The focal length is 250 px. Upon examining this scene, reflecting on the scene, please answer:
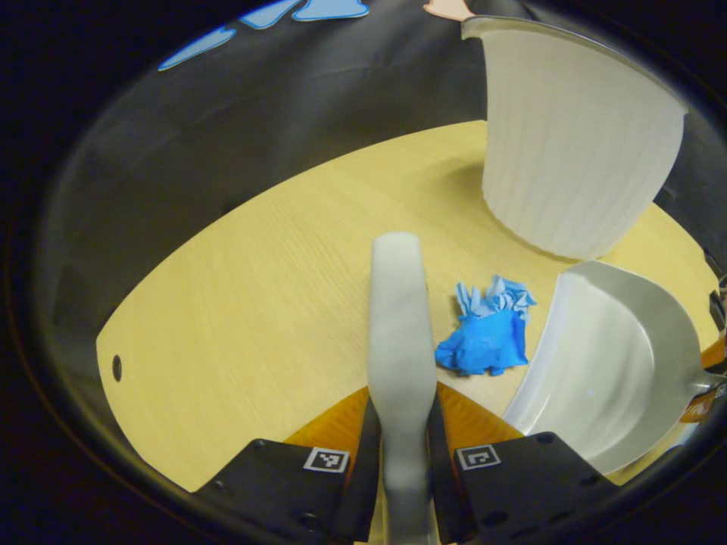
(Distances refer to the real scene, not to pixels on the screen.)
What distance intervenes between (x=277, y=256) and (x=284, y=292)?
0.059m

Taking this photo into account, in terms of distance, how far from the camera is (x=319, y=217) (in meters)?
0.306

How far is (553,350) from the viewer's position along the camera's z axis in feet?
0.485

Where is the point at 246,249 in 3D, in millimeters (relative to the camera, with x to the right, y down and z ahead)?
(-158, -35, 297)

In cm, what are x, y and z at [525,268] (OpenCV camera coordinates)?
(16.1, -0.5, 20.5)

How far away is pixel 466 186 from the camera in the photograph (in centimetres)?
29.8

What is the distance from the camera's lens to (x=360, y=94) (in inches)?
12.37

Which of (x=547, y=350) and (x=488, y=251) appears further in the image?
(x=488, y=251)

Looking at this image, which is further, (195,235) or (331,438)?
(195,235)

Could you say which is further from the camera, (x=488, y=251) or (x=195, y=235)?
(x=195, y=235)

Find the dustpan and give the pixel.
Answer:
[612, 363]

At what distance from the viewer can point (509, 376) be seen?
15.0 cm

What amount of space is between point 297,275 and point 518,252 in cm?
23.7

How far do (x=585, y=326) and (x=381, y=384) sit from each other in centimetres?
19.9

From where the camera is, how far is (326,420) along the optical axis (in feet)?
0.319

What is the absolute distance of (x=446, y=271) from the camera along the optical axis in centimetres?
22.2

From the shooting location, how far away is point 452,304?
20.0 centimetres

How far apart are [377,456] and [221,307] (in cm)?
24.8

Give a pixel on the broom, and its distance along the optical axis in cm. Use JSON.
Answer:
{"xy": [398, 325], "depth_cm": 12.5}
